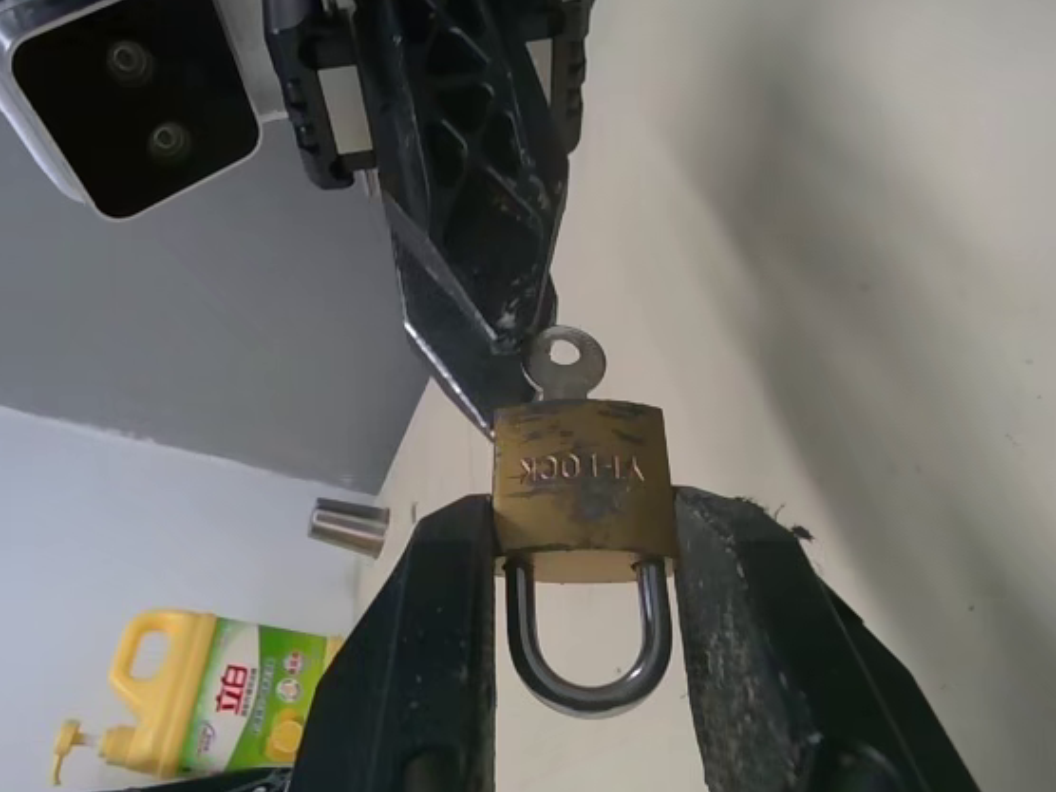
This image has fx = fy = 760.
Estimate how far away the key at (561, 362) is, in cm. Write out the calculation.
Physical size: about 1.2 cm
Edge pixels: (525, 362), (604, 362)
Size in the image = 604 - 525 = 79 px
Depth = focal length * physical size / size in the image = 760 * 1.2 / 79 = 11.5 cm
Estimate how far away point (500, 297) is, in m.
0.11
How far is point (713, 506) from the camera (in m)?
0.09
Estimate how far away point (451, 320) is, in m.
0.12
